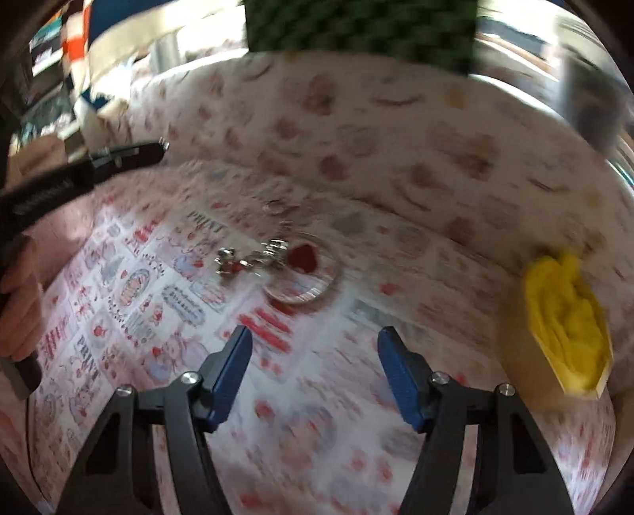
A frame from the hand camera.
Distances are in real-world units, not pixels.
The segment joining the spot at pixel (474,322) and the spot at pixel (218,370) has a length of six inches.
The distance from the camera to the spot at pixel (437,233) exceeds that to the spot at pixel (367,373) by three inches.
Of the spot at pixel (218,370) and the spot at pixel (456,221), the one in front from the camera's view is the spot at pixel (218,370).
